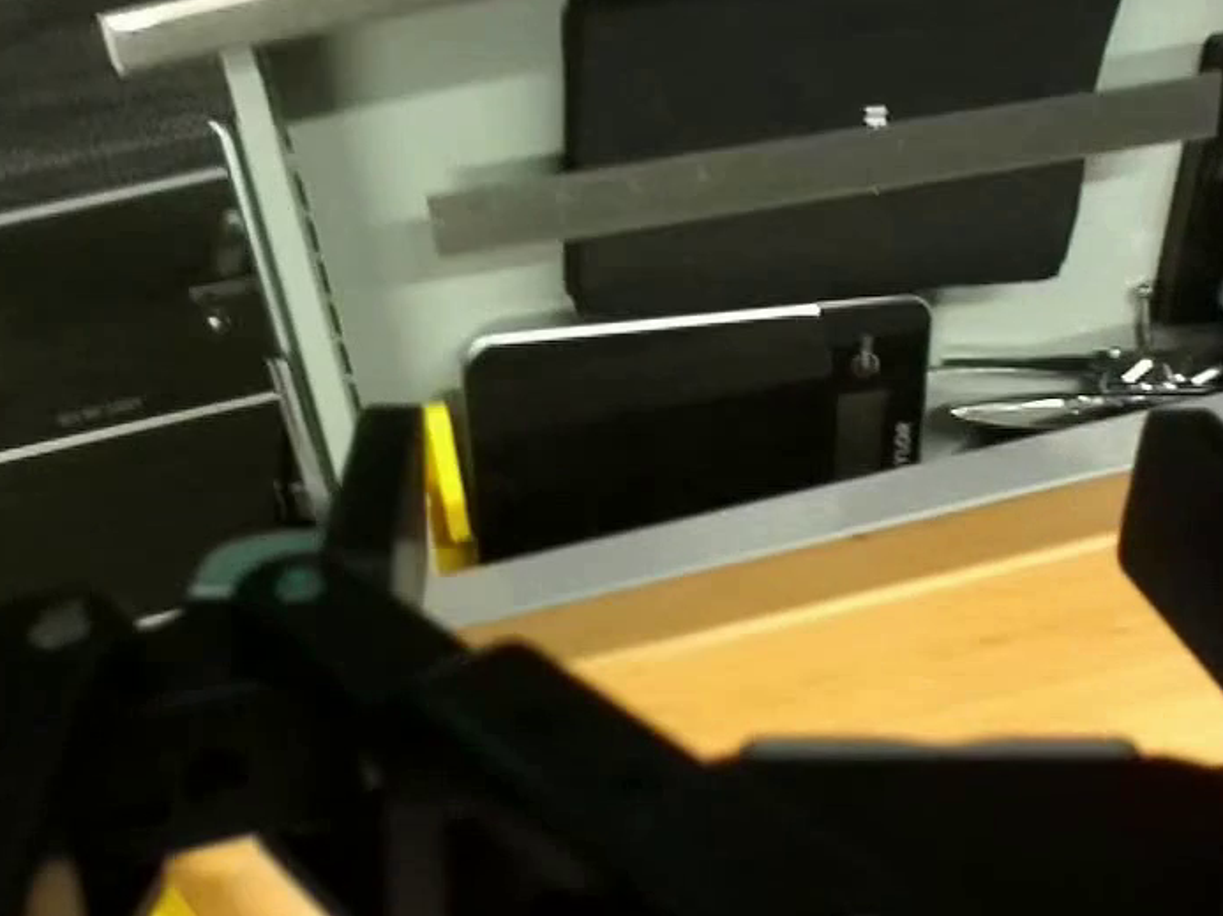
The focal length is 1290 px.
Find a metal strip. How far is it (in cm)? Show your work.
Pixel: (860, 161)
Edge pixels: (432, 229), (1216, 104)
Apparent size = sqrt((1216 - 432)**2 + (229 - 104)**2) = 794 px
Actual size ~ 31.5 cm
Distance from the camera = focal length * actual size / apparent size = 1290 * 31.5 / 794 = 51.2 cm
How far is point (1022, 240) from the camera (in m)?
0.53
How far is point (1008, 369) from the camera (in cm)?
58.0
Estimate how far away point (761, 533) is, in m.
0.52
